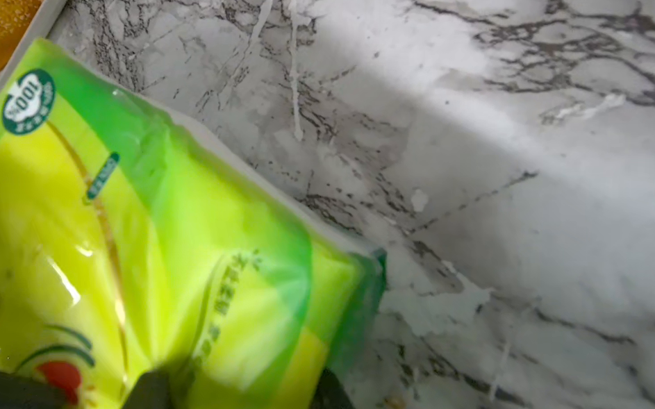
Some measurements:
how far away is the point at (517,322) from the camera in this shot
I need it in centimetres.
11.9 cm
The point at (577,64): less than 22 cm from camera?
Yes
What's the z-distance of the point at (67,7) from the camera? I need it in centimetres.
25.3 cm
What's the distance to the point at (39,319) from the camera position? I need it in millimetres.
95 mm
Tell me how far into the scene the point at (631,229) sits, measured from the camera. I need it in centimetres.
11.4 cm
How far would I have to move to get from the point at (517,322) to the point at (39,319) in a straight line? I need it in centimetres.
10.6 cm
